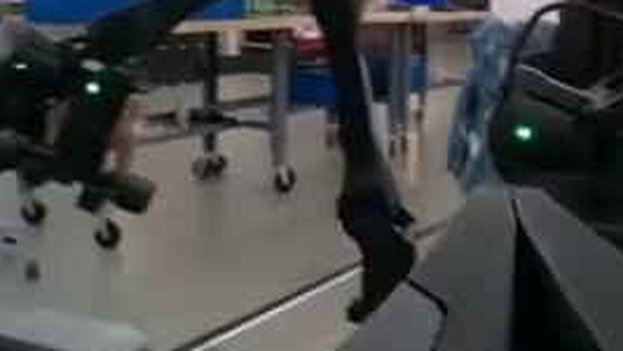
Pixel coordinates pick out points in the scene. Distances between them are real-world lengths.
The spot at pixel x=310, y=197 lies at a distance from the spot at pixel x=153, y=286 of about 1.30m.
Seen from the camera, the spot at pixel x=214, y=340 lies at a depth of 2.78m.
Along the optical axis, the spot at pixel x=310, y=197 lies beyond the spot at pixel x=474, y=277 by 4.25m.
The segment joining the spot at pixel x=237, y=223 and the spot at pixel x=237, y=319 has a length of 1.07m.
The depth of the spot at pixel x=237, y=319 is 2.90m.
